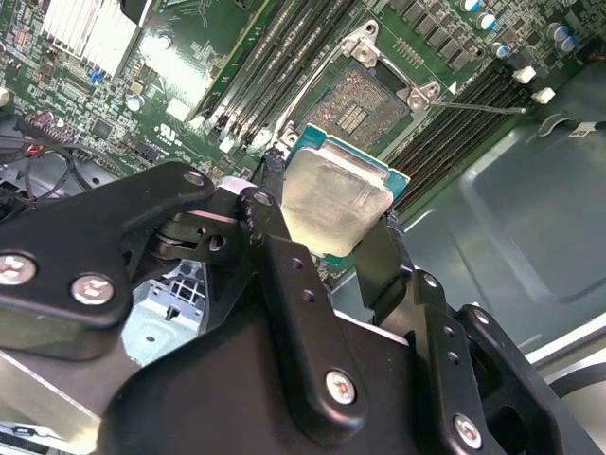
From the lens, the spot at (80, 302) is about 0.057 metres away.
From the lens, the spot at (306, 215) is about 0.147 metres away.
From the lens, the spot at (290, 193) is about 0.141 metres away.
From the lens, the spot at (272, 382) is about 0.065 metres away.
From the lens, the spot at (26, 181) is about 0.268 metres away.
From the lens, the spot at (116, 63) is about 0.228 metres away.
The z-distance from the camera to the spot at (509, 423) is 0.090 metres.
